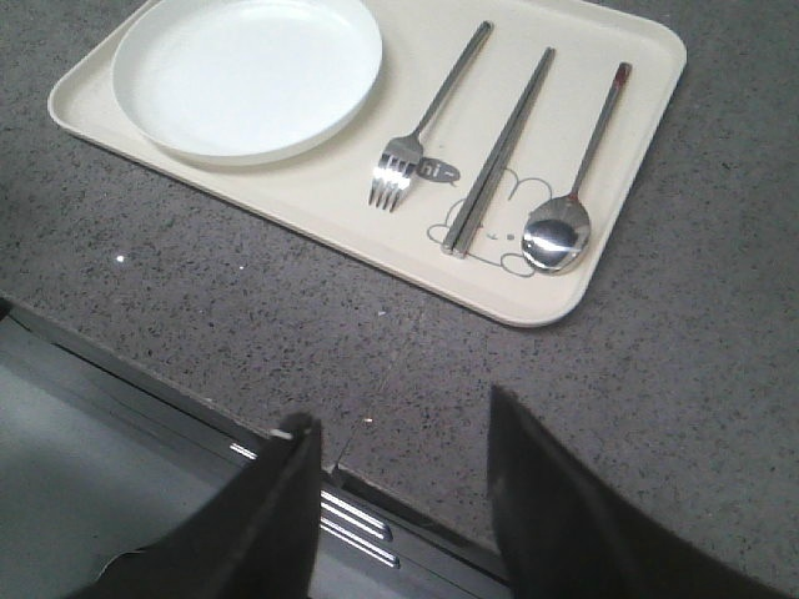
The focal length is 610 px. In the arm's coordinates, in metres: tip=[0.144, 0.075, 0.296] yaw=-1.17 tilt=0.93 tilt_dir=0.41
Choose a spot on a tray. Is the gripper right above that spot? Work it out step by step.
Tray: pixel (315, 192)
Spot straight below the gripper: (423, 585)
Error right in the picture ~ -0.058 m
Error up in the picture ~ 0.221 m
Picture right, in the arm's axes = (cos(yaw), sin(yaw)) = (cos(-1.17), sin(-1.17)) = (0.390, -0.921)
Picture up, in the arm's axes = (-sin(yaw), cos(yaw)) = (0.921, 0.390)
Move = error right * picture right + error up * picture up = -0.058 * (0.390, -0.921) + 0.221 * (0.921, 0.390) = (0.181, 0.140) m
New position = tip + move = (0.144, 0.075) + (0.181, 0.140) = (0.325, 0.215) m
Distance to move = sqrt(0.181**2 + 0.140**2) = 0.229 m
Lined up (within 0.02 m)? 0.229 >= 0.02, so no
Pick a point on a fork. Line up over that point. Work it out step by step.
Fork: pixel (397, 162)
Spot straight below the gripper: (423, 585)
Error right in the picture ~ -0.006 m
Error up in the picture ~ 0.233 m
Picture right, in the arm's axes = (cos(yaw), sin(yaw)) = (cos(-1.17), sin(-1.17)) = (0.390, -0.921)
Picture up, in the arm's axes = (-sin(yaw), cos(yaw)) = (0.921, 0.390)
Move = error right * picture right + error up * picture up = -0.006 * (0.390, -0.921) + 0.233 * (0.921, 0.390) = (0.212, 0.096) m
New position = tip + move = (0.144, 0.075) + (0.212, 0.096) = (0.356, 0.171) m
Distance to move = sqrt(0.212**2 + 0.096**2) = 0.233 m
Lined up before moving (within 0.02 m)? 0.233 >= 0.02, so no
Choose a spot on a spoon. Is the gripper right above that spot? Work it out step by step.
Spoon: pixel (556, 233)
Spot straight below the gripper: (423, 585)
Error right in the picture ~ 0.083 m
Error up in the picture ~ 0.178 m
Picture right, in the arm's axes = (cos(yaw), sin(yaw)) = (cos(-1.17), sin(-1.17)) = (0.390, -0.921)
Picture up, in the arm's axes = (-sin(yaw), cos(yaw)) = (0.921, 0.390)
Move = error right * picture right + error up * picture up = 0.083 * (0.390, -0.921) + 0.178 * (0.921, 0.390) = (0.196, -0.007) m
New position = tip + move = (0.144, 0.075) + (0.196, -0.007) = (0.340, 0.068) m
Distance to move = sqrt(0.196**2 + (-0.007)**2) = 0.196 m
Lined up (within 0.02 m)? 0.196 >= 0.02, so no
